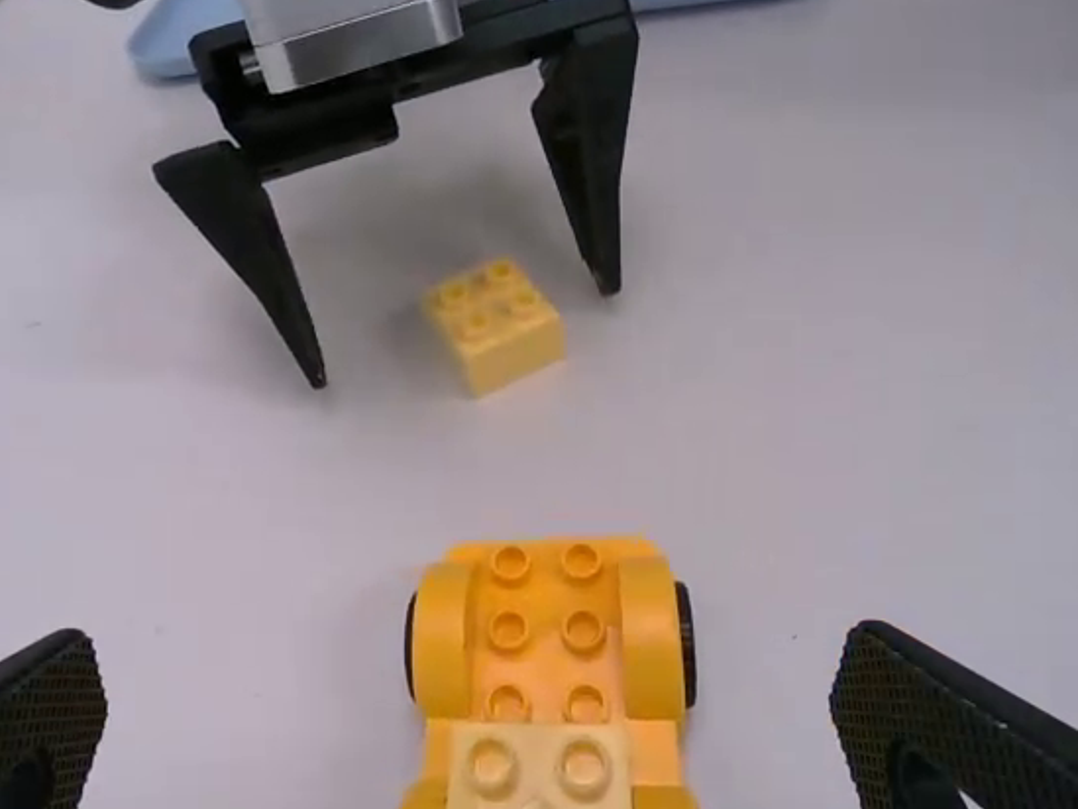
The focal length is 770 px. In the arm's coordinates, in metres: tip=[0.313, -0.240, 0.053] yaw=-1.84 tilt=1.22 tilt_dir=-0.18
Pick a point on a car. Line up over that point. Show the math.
Car: at (552, 635)
Going straight down, the gripper lands at: (539, 787)
Gap right in the picture: about 0.003 m
Gap up in the picture: about 0.035 m
Picture right, in the arm's axes = (cos(yaw), sin(yaw)) = (cos(-1.84), sin(-1.84)) = (-0.266, -0.964)
Picture up, in the arm's axes = (-sin(yaw), cos(yaw)) = (0.964, -0.266)
Move = gap right * picture right + gap up * picture up = 0.003 * (-0.266, -0.964) + 0.035 * (0.964, -0.266) = (0.033, -0.012) m
New position = tip + move = (0.313, -0.240) + (0.033, -0.012) = (0.346, -0.252) m
Length of the move = sqrt(0.033^2 + (-0.012)^2) = 0.035 m
Lined up to begin with (within 0.02 m)? 0.035 >= 0.02, so no
